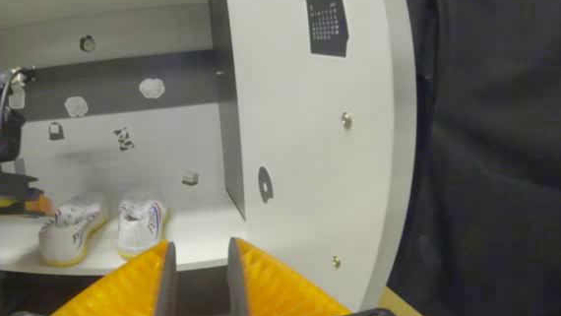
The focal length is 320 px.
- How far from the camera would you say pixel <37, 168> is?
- About 50.5 cm.
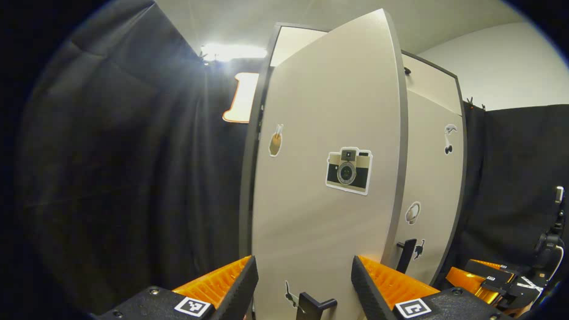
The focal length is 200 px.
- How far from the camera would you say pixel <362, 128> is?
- About 13.7 cm.
